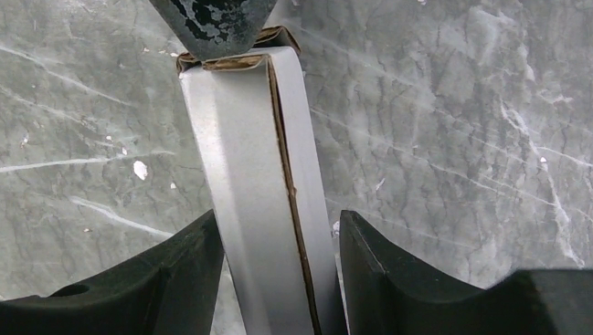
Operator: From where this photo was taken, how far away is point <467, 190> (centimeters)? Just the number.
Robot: 19.8
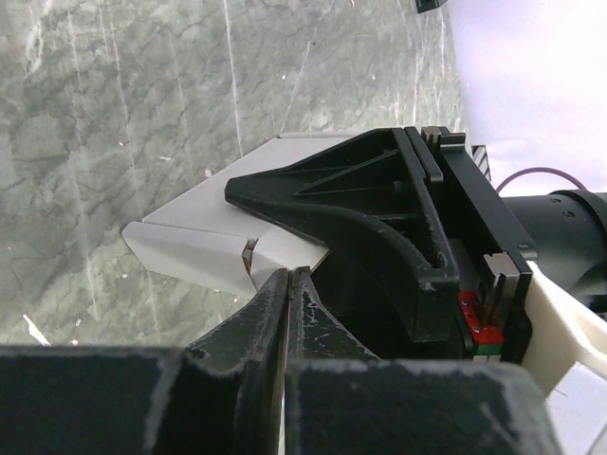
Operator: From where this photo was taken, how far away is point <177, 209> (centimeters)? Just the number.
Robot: 19.8
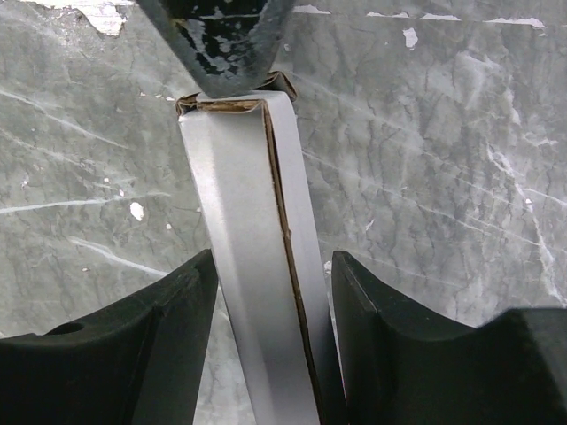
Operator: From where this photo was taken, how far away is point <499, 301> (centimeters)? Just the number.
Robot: 21.5
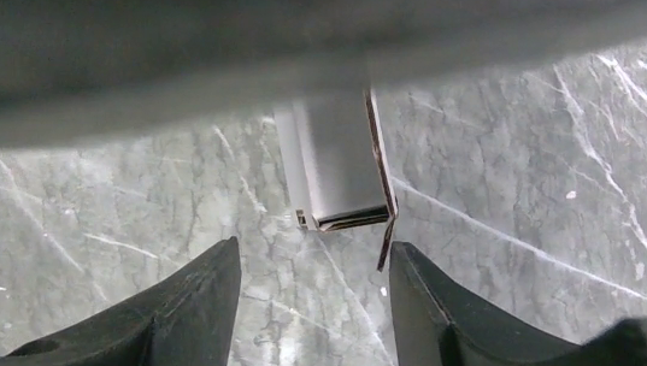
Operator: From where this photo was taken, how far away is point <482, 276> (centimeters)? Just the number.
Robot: 25.0
